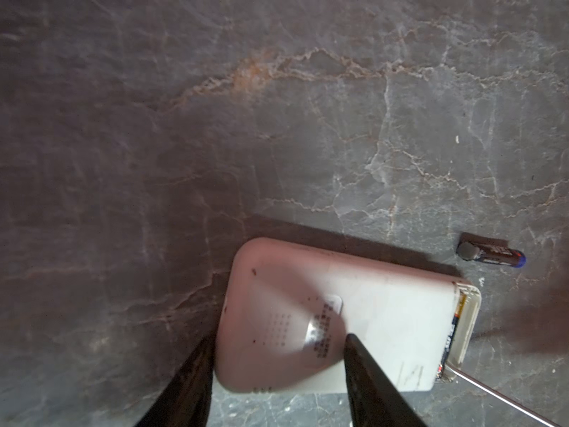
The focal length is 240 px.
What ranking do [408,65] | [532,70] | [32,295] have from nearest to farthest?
1. [32,295]
2. [408,65]
3. [532,70]

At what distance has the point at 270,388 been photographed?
91 millimetres

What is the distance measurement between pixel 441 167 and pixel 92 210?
0.504 feet

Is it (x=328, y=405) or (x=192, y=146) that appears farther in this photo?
(x=328, y=405)

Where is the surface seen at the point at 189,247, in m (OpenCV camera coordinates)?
(-0.036, 0.012, 0.091)

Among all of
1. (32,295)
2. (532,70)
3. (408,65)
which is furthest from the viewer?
(532,70)

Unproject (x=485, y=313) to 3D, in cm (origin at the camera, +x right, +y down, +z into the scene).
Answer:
(12.3, 5.7, 15.0)

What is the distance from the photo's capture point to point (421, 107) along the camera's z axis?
117 millimetres

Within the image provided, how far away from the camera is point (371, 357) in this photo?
8.1 cm

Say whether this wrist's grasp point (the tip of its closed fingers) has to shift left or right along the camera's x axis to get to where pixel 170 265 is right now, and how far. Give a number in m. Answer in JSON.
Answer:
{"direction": "left", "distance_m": 0.040}

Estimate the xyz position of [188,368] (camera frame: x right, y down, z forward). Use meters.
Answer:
(-0.031, 0.046, 0.076)

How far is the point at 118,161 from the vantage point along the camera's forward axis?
0.263 ft

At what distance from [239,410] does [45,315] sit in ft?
0.267

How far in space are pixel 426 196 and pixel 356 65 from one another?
0.226 ft

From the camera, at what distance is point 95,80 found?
0.248ft

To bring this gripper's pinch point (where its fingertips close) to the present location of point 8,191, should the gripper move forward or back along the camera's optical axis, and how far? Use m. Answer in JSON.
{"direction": "back", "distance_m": 0.023}

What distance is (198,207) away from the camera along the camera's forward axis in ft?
0.295

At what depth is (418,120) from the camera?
0.117 meters

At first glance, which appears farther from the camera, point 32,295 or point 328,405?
point 328,405

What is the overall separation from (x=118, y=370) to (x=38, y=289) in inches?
1.50

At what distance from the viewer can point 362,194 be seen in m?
0.112

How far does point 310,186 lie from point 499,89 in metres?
0.120

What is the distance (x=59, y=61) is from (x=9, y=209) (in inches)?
1.80

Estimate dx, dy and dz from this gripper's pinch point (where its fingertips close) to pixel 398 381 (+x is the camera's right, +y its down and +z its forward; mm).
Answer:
(55, 21, 16)

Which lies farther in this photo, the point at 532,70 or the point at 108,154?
the point at 532,70

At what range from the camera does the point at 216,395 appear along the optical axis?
3.96 inches

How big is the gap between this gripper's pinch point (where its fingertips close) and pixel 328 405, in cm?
5.1
